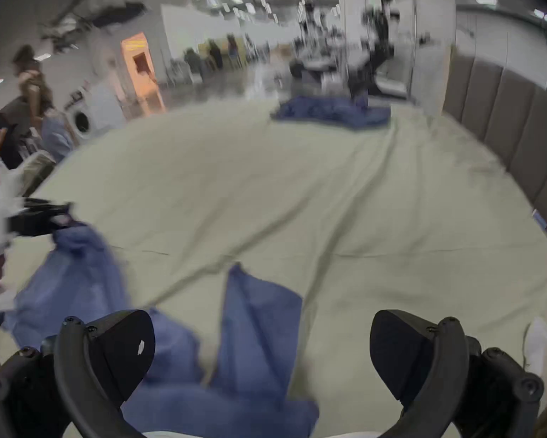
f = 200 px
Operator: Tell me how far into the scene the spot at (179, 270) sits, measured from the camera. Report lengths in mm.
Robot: 227 millimetres
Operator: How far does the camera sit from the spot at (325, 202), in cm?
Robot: 28.7 centimetres
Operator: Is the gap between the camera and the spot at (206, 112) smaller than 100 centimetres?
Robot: yes
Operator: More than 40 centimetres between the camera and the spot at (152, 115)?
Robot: yes
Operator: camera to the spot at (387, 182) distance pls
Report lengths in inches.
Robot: 12.2 inches
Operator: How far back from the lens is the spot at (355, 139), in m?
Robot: 0.417 metres
